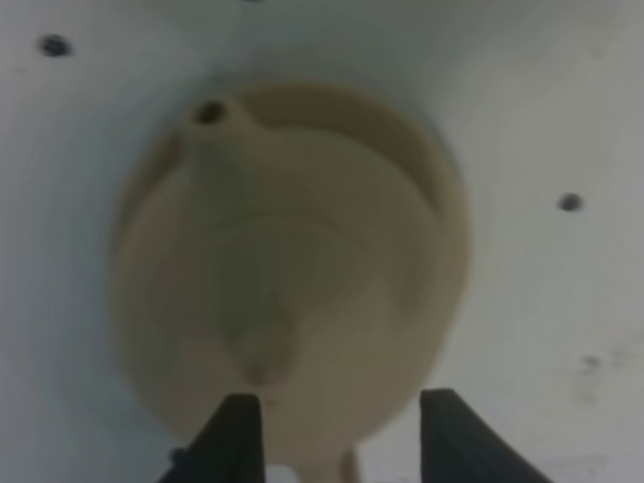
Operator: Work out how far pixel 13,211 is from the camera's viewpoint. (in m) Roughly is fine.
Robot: approx. 0.22m
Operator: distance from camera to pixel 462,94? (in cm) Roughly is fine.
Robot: approx. 20cm
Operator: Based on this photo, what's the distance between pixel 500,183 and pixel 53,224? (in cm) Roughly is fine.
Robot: approx. 14cm
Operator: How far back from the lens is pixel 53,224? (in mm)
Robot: approx. 217mm
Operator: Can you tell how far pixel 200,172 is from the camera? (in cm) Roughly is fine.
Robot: approx. 20cm
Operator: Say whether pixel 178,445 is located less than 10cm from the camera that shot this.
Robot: no
